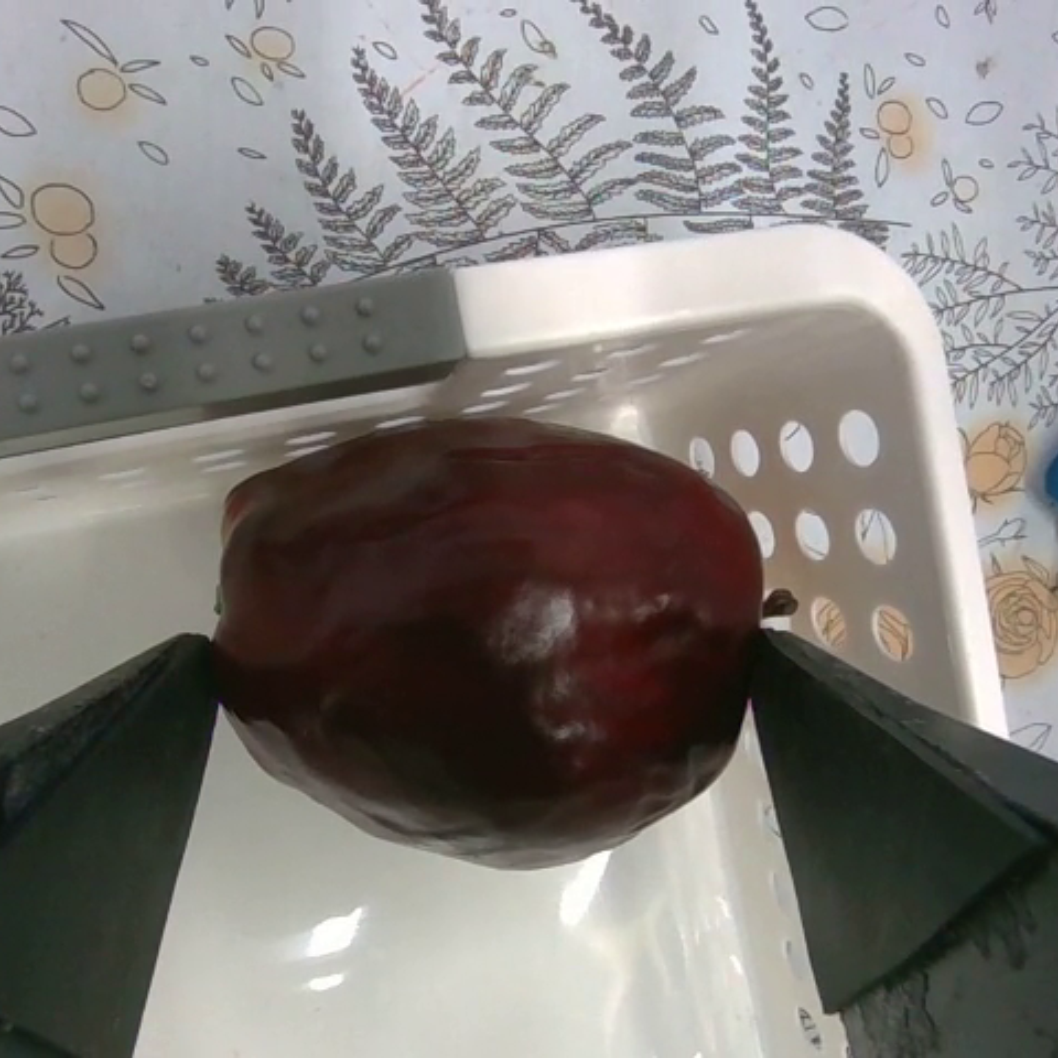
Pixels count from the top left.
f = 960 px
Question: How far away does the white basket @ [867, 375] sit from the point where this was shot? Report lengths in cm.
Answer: Approx. 13.4 cm.

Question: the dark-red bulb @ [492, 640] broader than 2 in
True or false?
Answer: True.

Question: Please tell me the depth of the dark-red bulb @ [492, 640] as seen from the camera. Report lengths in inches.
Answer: Approx. 4.8 in.

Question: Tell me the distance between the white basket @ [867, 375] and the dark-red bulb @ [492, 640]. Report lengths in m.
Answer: Approx. 0.065 m.

